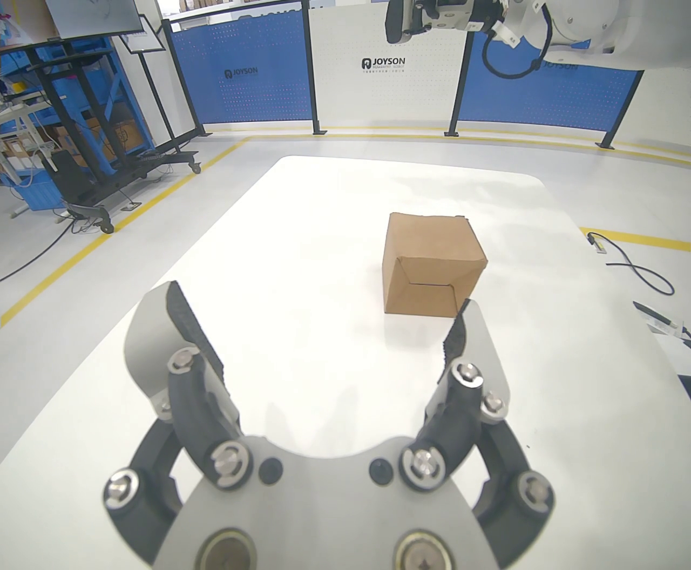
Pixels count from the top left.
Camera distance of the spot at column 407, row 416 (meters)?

0.21 m

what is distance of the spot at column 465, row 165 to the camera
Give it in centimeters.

205 cm

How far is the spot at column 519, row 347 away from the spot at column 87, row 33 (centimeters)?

263 cm

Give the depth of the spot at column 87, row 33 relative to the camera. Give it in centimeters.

137 cm

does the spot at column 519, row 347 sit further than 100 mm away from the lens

yes

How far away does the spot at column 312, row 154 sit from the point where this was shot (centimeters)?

244 cm

